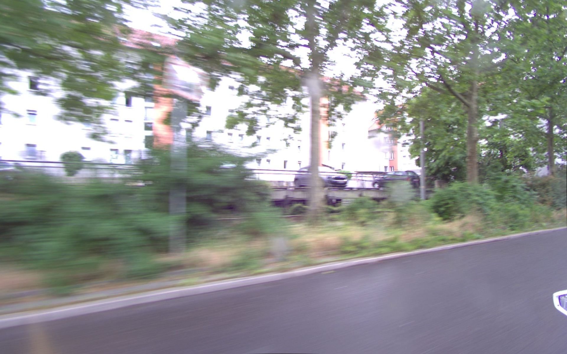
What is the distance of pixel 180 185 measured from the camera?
194 inches

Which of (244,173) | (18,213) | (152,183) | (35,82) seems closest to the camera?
(18,213)

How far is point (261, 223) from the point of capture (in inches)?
205

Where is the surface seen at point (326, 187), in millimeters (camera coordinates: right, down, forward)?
(2199, 439, 15661)

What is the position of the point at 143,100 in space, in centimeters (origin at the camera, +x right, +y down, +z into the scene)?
(-297, -159, 610)

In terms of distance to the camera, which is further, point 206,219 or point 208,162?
point 206,219

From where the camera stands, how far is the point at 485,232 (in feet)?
27.2

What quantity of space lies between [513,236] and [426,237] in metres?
3.70

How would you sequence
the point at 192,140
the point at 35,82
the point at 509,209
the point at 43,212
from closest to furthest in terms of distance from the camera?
the point at 43,212, the point at 192,140, the point at 35,82, the point at 509,209

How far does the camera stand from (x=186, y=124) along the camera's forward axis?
7.33 m

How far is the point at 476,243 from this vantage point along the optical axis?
745 centimetres

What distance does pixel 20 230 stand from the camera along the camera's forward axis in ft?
12.6

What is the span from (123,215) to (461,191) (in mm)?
9463

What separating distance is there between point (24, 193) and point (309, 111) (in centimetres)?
558

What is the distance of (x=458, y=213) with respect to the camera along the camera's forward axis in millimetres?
9180

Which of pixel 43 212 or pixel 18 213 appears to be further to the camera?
pixel 43 212

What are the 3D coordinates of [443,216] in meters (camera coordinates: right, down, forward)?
(5.26, 1.20, 9.68)

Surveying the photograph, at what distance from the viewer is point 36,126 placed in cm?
2385

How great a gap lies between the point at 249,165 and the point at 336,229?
274 cm

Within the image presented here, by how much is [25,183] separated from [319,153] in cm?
547

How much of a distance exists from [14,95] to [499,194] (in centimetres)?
1625

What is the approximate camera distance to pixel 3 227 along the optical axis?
4.01m

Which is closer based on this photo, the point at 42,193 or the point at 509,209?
the point at 42,193
